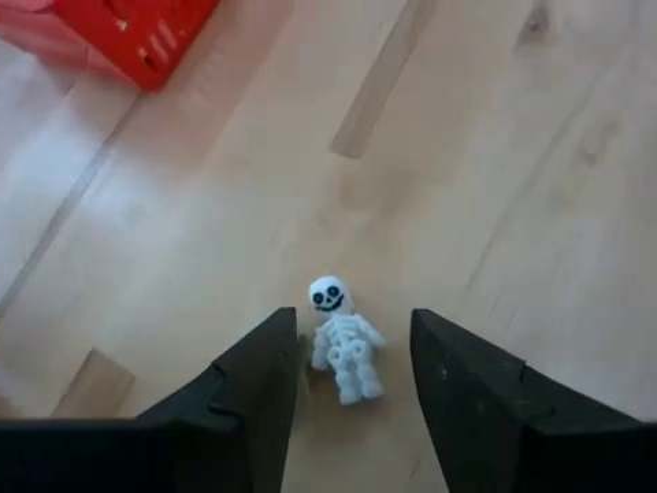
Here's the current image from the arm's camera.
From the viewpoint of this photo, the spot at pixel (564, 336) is 4.6 inches away.
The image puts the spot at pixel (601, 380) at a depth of 4.4 inches.
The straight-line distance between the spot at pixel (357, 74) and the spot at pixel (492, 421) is 5.2 inches.
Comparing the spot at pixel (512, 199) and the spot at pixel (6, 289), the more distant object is the spot at pixel (6, 289).
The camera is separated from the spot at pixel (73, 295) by 6.3 inches.
